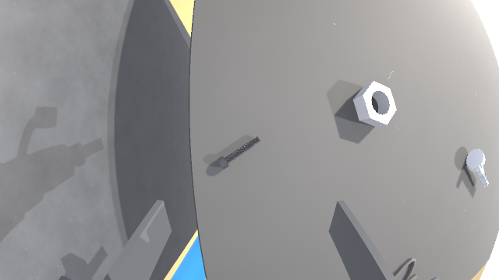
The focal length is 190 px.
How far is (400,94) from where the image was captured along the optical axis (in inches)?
6.74

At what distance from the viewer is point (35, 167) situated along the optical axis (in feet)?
0.507

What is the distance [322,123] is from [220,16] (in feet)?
0.514

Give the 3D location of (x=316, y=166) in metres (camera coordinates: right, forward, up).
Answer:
(0.063, 0.171, -0.025)

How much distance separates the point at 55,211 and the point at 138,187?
0.285 m

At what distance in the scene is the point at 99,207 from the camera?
298 millimetres

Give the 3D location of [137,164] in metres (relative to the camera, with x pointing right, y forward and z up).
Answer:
(-0.318, 0.470, -0.069)

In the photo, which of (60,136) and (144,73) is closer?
(60,136)

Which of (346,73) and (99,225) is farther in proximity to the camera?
(99,225)

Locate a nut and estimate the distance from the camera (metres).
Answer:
(382,103), 0.163 metres

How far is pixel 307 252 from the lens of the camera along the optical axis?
0.168 metres

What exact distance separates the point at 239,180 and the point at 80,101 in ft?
1.149

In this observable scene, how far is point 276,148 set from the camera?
172 millimetres

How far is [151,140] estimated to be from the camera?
0.568 metres

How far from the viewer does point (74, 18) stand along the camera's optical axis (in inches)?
7.86

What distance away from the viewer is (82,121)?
27.0 cm

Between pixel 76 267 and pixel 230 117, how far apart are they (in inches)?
15.27

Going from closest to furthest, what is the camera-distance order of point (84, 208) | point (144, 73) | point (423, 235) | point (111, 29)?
point (423, 235) < point (84, 208) < point (111, 29) < point (144, 73)

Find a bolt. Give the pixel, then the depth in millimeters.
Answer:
(238, 152), 165 millimeters
